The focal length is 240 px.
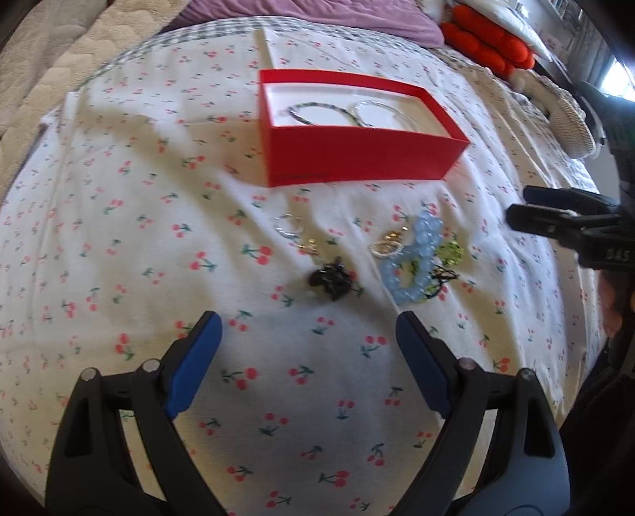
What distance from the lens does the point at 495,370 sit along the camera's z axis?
0.130 m

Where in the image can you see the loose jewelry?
(413, 258)

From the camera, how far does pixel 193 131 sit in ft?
0.600

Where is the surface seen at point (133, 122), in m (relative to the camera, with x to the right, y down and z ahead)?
(-0.171, -0.125, 0.171)

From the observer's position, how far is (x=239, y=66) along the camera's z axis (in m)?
0.241

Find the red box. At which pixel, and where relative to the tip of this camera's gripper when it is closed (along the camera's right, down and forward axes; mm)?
(357, 158), offset (37, -102, 39)

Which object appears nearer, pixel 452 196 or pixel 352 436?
pixel 352 436

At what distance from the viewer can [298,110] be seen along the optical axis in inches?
6.78

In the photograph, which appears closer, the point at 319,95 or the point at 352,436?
the point at 352,436

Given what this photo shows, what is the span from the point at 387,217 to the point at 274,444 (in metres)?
0.168

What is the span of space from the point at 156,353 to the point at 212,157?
0.141 meters

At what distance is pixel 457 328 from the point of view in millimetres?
147

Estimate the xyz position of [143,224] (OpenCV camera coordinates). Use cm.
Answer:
(-11.5, -1.8, 14.3)

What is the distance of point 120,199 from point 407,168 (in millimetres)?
239

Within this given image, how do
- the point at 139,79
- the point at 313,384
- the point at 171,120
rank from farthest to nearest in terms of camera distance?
the point at 139,79
the point at 171,120
the point at 313,384

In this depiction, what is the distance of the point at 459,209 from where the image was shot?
0.629 ft

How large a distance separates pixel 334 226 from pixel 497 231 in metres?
0.176

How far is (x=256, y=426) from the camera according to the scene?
10.2 centimetres

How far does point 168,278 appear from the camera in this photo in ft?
0.427
